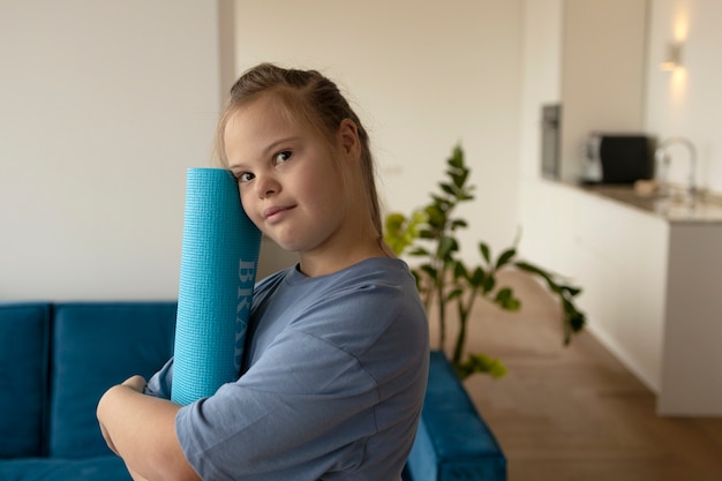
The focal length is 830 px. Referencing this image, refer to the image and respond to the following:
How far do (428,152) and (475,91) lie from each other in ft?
2.35

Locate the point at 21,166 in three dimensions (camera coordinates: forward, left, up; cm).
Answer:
(254, 104, 23)

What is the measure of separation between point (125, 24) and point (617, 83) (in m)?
4.57

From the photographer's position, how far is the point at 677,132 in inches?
215

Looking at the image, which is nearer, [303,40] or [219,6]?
[219,6]

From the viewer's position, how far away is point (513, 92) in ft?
25.2

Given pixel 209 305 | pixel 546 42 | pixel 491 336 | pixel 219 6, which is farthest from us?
pixel 546 42

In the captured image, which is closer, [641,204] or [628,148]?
[641,204]

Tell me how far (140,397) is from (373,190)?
15.5 inches

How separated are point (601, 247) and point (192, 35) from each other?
3343mm

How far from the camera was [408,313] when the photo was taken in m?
0.92

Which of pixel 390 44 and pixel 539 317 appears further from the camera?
pixel 390 44

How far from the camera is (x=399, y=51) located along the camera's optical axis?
7.61m

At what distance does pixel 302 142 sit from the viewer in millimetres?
958

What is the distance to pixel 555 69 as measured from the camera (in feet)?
20.9

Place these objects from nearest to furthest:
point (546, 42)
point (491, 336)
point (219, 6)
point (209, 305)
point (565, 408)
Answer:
point (209, 305), point (219, 6), point (565, 408), point (491, 336), point (546, 42)

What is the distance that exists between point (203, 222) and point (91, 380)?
147 centimetres

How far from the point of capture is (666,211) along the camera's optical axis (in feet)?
13.7

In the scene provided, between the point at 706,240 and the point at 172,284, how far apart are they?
2.41 metres

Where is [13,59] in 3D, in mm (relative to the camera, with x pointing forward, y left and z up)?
(2490, 1040, 541)

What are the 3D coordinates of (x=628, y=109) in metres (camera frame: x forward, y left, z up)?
(6.21, -1.99, 0.98)

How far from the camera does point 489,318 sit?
5.88 metres

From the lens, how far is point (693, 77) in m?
5.13
